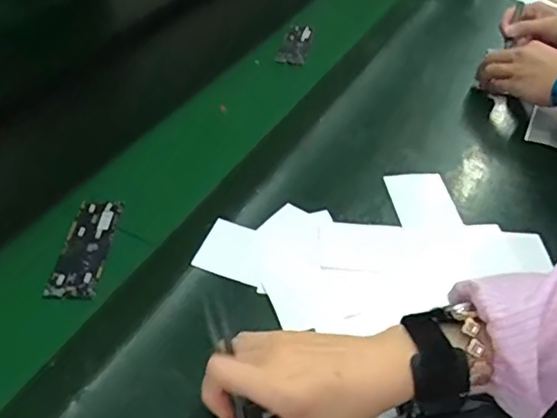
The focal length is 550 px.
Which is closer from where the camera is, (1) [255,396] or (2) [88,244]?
(1) [255,396]

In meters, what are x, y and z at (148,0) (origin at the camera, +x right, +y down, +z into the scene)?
(-0.380, -0.610, 1.605)

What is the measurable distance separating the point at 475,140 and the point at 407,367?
398 mm

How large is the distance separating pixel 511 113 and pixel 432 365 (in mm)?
453

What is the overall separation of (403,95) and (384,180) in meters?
0.169

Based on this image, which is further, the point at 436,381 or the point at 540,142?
the point at 540,142

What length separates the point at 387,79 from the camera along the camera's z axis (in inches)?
29.33

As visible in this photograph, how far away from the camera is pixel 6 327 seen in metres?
0.481

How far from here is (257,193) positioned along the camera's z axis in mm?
563

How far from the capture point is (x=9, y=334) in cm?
47.2

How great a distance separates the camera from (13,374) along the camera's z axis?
43.4 cm

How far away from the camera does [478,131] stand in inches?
27.04

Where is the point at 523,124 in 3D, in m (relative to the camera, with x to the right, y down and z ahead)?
(0.305, -0.105, 0.689)

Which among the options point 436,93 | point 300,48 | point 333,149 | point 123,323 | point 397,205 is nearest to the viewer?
point 123,323

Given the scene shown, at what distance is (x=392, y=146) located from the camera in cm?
63.7

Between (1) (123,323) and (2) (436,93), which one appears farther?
(2) (436,93)

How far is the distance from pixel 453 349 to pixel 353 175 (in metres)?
0.282

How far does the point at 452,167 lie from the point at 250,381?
0.377 metres

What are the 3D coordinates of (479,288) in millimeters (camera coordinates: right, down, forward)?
(130, 52, 358)

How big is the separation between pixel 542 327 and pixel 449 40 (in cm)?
62.7

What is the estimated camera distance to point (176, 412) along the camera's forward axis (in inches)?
15.45

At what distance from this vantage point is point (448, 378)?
351 millimetres

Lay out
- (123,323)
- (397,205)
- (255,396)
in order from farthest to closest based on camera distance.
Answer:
(397,205), (123,323), (255,396)
